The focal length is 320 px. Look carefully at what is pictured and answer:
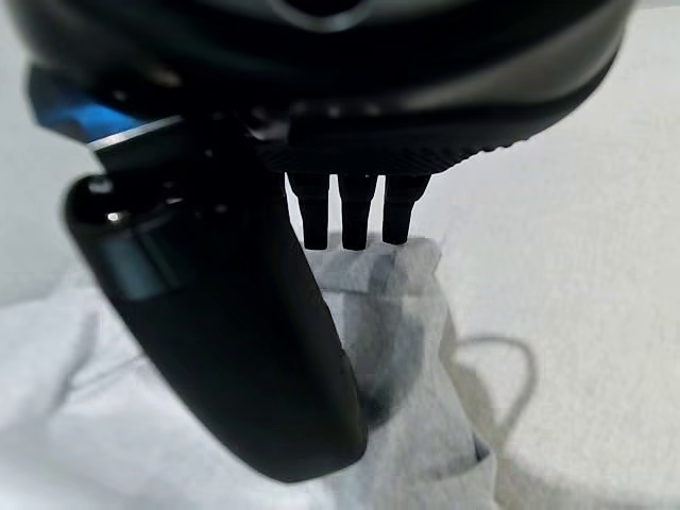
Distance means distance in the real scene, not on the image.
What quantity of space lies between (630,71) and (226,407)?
0.430m

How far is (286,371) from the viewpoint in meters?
0.062

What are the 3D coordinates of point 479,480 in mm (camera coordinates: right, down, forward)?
(58, 90, 134)

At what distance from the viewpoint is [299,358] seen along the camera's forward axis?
0.062 meters

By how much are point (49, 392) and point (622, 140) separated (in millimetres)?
490

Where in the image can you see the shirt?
(413, 320)

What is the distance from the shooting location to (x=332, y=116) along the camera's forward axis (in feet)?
0.175

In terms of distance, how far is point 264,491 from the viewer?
15.1cm

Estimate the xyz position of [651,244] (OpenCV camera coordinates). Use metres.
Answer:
(0.183, -0.012, 0.188)

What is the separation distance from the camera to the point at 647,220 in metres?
0.198

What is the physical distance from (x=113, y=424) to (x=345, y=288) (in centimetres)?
17.9

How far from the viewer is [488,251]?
229mm

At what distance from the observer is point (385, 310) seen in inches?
6.85

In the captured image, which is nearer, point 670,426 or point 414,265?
point 670,426

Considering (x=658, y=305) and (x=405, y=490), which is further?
(x=658, y=305)

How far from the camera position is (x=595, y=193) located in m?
0.226

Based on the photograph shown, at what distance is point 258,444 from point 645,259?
0.228m

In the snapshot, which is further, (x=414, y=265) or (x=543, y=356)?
(x=414, y=265)
